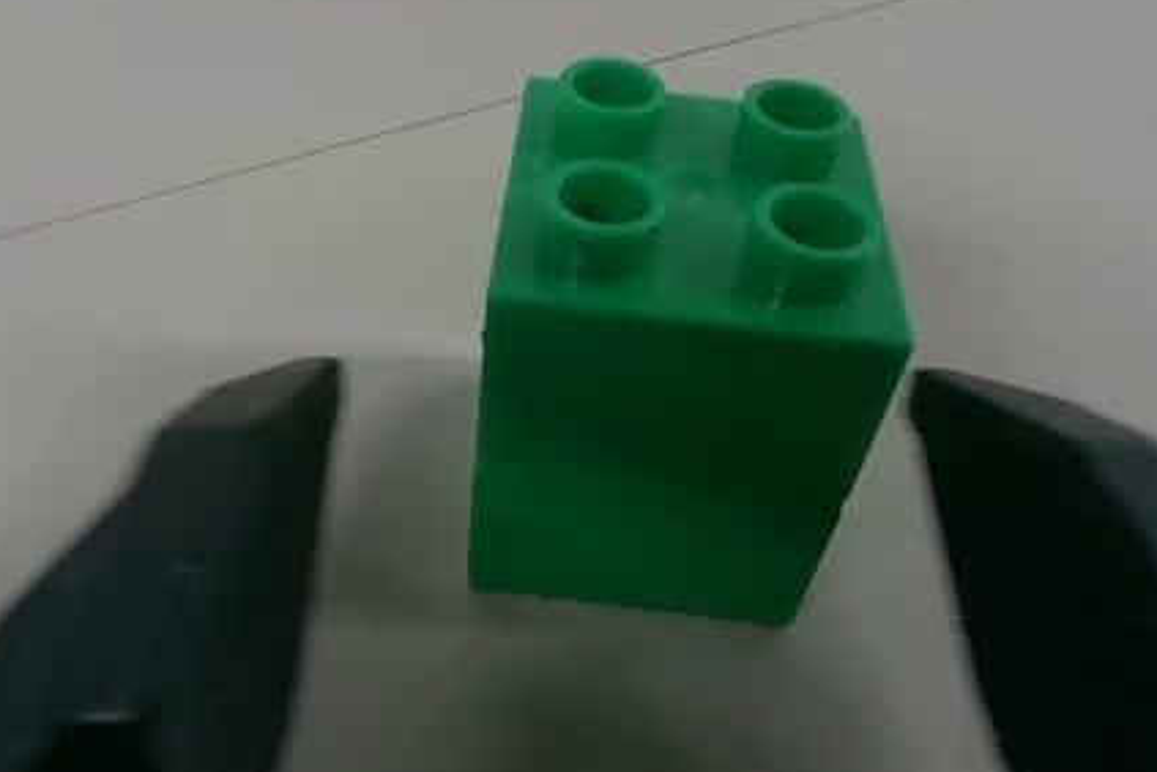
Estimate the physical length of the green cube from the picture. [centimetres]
5.0
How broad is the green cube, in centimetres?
3.2
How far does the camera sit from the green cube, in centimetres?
8.4
